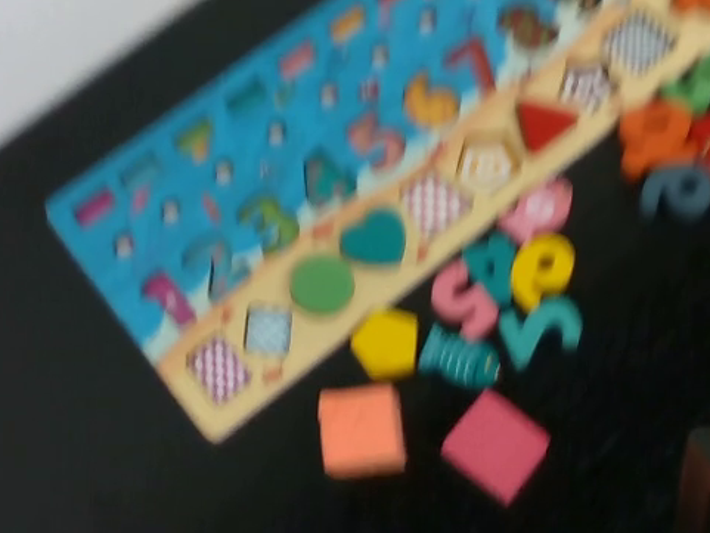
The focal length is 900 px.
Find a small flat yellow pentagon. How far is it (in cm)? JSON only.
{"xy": [385, 341], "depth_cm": 47.2}
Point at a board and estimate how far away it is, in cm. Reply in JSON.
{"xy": [126, 241], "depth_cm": 51.8}
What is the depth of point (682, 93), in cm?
50.9
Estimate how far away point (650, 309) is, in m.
0.465
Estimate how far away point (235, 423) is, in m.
0.469
